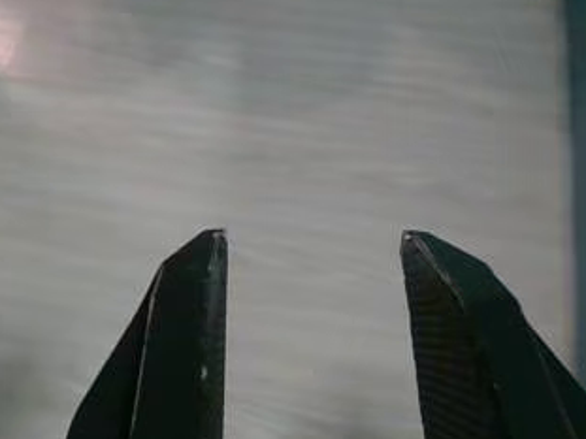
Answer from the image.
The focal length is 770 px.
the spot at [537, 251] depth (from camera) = 84 cm
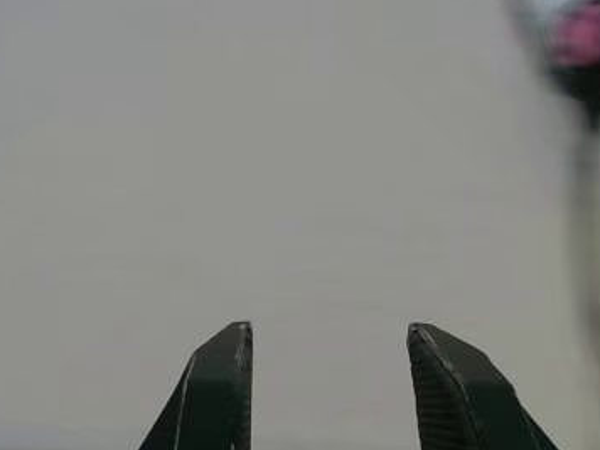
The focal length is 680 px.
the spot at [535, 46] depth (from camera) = 43 cm
